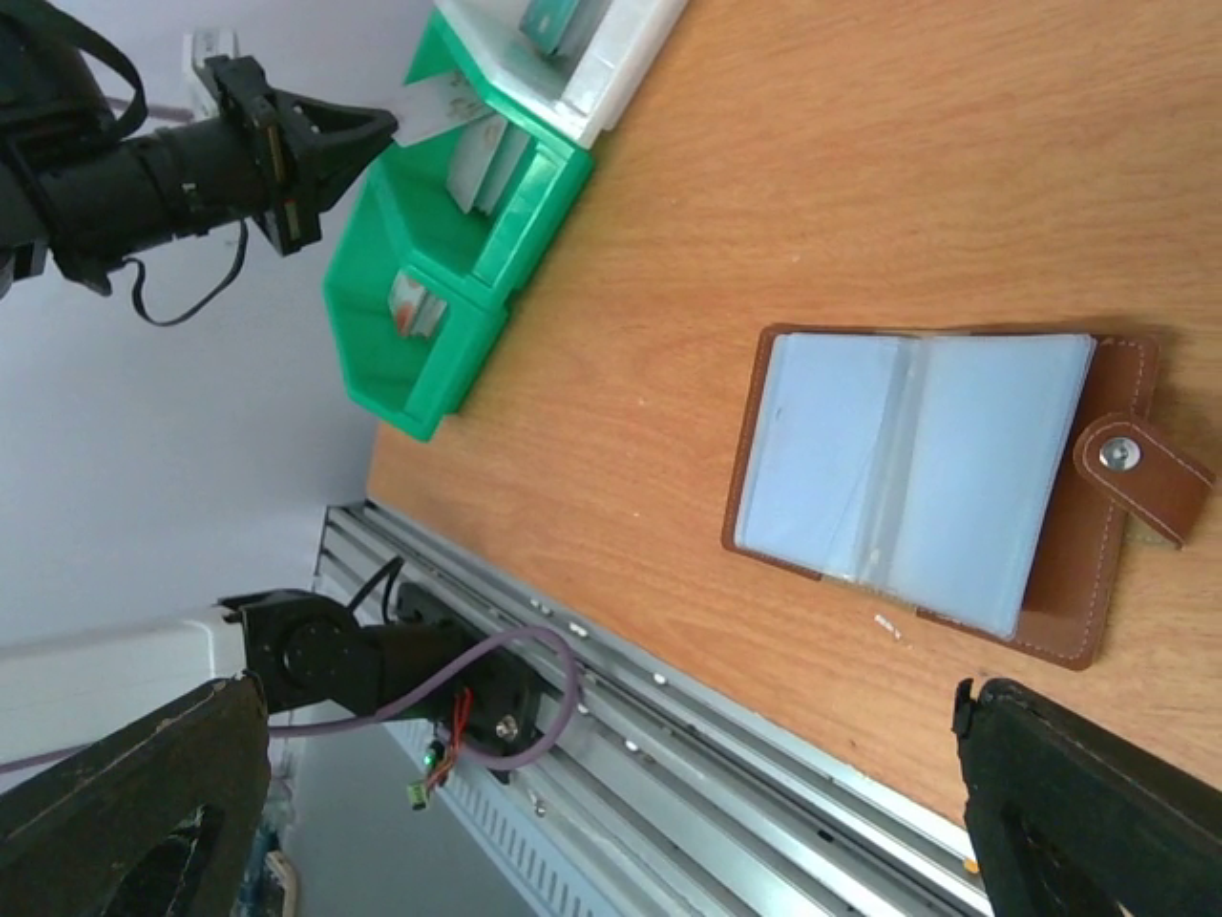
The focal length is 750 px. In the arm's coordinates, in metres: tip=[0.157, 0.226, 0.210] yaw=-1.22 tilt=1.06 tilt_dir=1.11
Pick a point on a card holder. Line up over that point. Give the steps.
Card holder: at (1165, 488)
Where the gripper would land: (1144, 671)
Offset right in the image ≈ 0.017 m
Offset up in the image ≈ 0.050 m
Image right, in the arm's axes = (cos(yaw), sin(yaw)) = (cos(-1.22), sin(-1.22)) = (0.344, -0.939)
Image up, in the arm's axes = (-sin(yaw), cos(yaw)) = (0.939, 0.344)
Move = offset right * image right + offset up * image up = 0.017 * (0.344, -0.939) + 0.050 * (0.939, 0.344) = (0.053, 0.001) m
Goal = tip + move = (0.157, 0.226) + (0.053, 0.001) = (0.210, 0.227) m
Length of the move = sqrt(0.053^2 + 0.001^2) = 0.053 m
Already lined up (within 0.02 m)? 0.053 >= 0.02, so no
